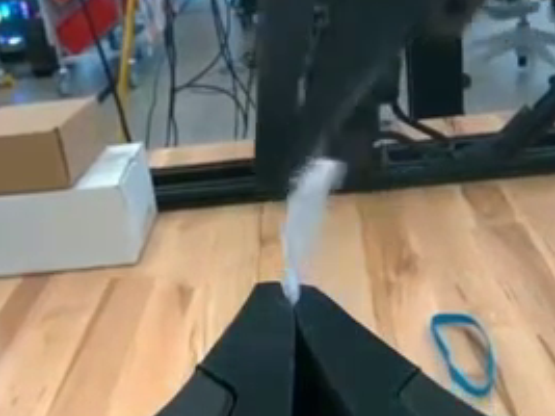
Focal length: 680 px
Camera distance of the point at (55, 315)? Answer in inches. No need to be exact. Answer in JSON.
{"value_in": 21}
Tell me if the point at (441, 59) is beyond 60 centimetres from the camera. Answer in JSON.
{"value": true}
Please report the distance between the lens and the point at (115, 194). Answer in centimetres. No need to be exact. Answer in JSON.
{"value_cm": 57}
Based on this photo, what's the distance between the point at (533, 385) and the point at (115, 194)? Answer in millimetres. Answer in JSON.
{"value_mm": 348}
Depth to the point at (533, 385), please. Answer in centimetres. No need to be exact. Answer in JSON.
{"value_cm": 41}
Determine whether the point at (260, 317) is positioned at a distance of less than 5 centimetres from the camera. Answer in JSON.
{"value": false}
